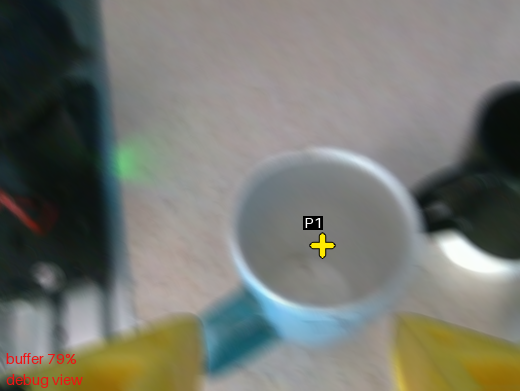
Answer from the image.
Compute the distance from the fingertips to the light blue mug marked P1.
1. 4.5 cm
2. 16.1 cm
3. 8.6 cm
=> 2.
